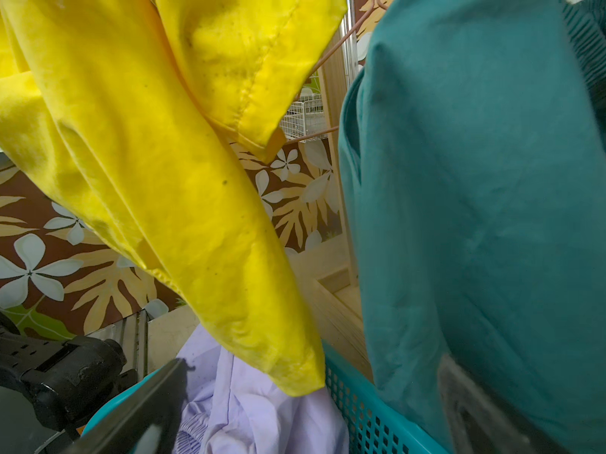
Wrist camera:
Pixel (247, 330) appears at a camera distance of 6 inches.
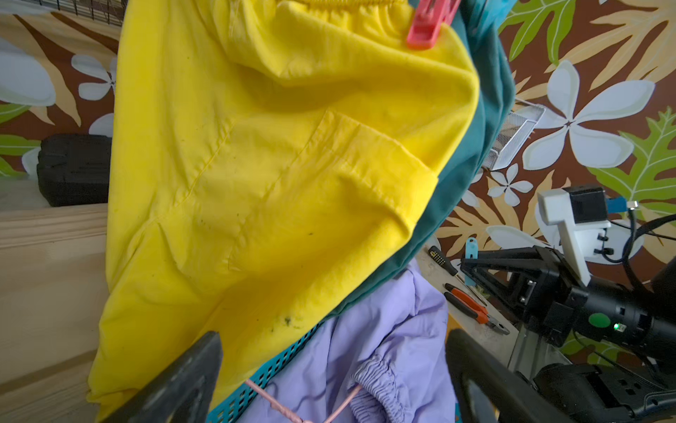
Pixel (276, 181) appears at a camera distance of 7 inches.
